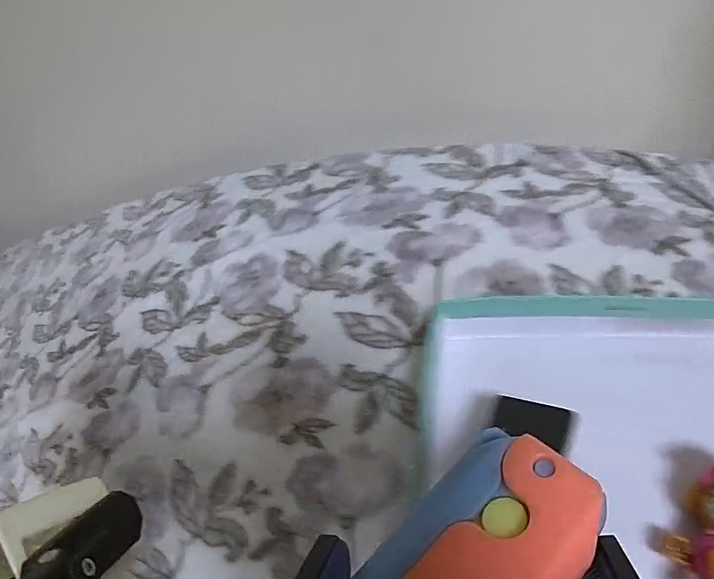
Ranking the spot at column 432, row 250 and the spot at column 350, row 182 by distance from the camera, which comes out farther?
The spot at column 350, row 182

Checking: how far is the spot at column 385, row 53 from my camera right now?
45.9cm

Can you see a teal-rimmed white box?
Yes

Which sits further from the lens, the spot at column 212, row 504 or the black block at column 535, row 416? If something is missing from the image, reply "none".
The spot at column 212, row 504

